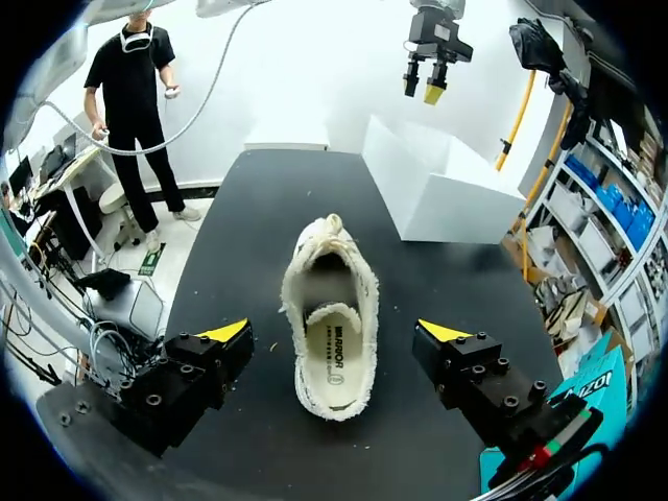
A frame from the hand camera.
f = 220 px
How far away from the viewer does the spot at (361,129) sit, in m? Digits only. 1.345
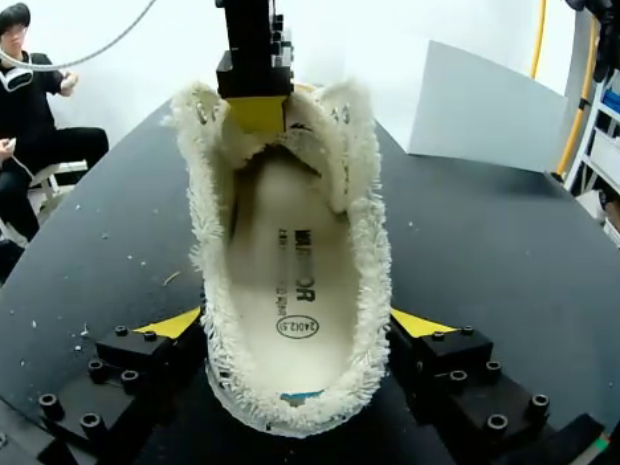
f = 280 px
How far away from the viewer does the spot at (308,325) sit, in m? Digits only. 0.113
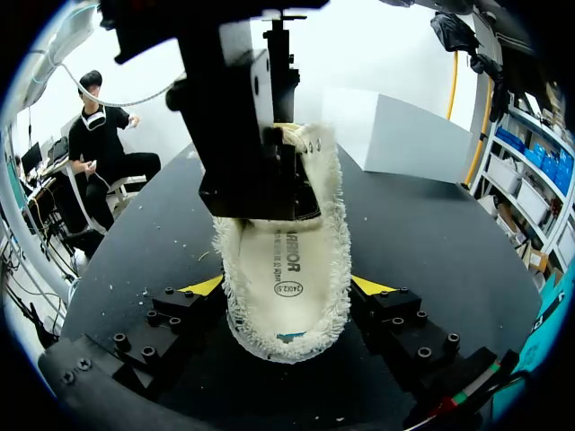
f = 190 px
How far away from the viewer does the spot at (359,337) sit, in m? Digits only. 0.101
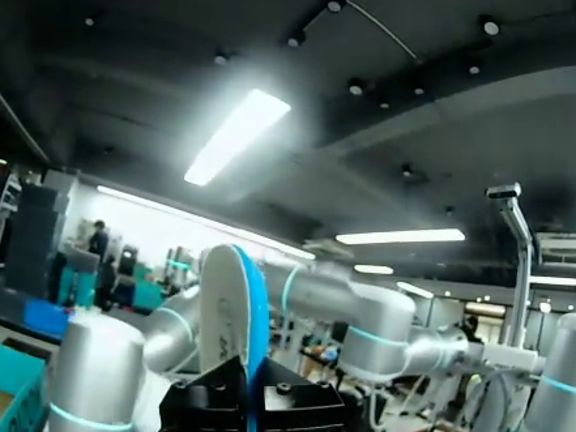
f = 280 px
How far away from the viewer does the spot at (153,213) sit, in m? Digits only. 4.212
